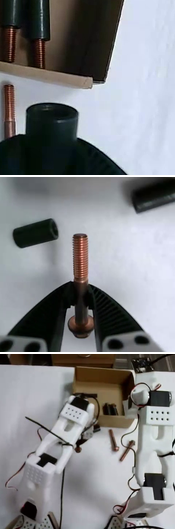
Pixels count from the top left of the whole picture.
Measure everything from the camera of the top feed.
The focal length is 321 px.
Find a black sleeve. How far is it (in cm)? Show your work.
Pixel: (50, 173)
Edges: (22, 154), (76, 158)
Apparent span = √((76 - 22)² + (158 - 154)²) = 54 px
True span ≈ 2.2 cm
Distance = focal length × true span / apparent span = 321 × 2.2 / 54 = 13.1 cm
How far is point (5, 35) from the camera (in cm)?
24.8
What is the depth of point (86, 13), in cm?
25.9
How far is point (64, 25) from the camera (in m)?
0.258
